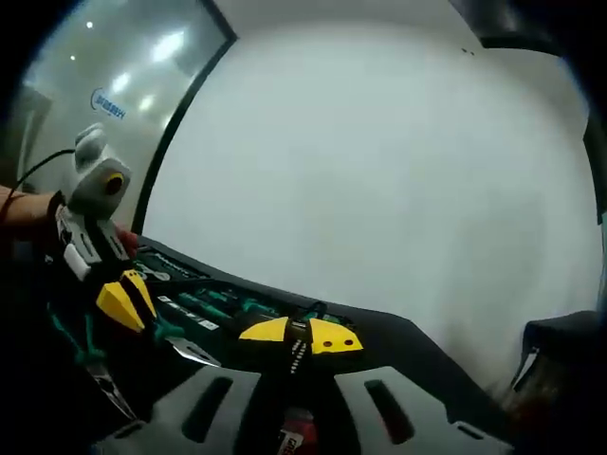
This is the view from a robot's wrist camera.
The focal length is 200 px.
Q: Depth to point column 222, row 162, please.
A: About 73.7 centimeters.
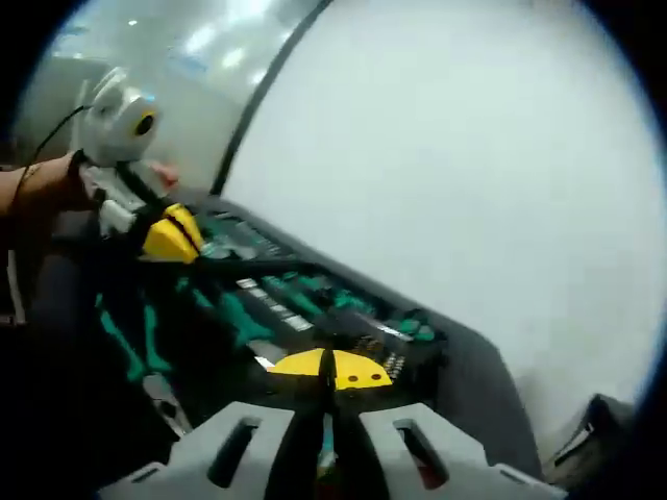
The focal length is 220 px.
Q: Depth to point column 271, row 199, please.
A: About 79.7 centimeters.
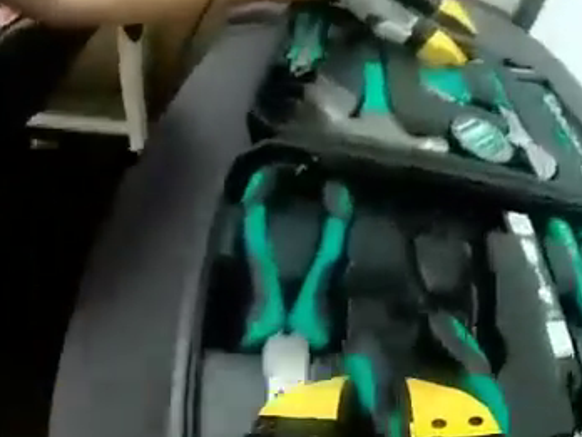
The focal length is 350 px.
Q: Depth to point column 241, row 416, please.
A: About 11.9 centimeters.
